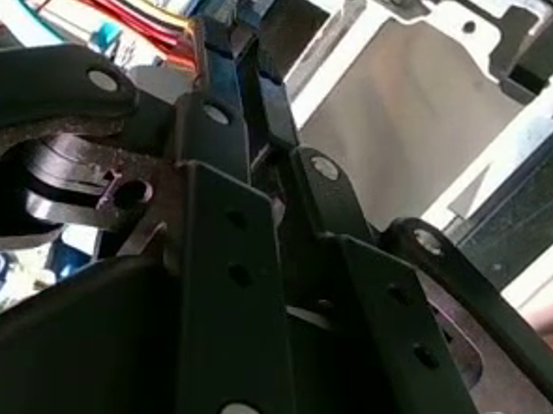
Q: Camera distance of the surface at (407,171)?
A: ~24.4 cm
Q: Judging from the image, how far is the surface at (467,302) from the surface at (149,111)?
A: ~5.7 cm
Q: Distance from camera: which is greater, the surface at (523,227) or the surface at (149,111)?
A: the surface at (523,227)
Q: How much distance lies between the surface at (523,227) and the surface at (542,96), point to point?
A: ~3.2 cm
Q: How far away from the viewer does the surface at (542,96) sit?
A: ~17.2 cm
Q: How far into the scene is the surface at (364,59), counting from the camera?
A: ~33.0 cm
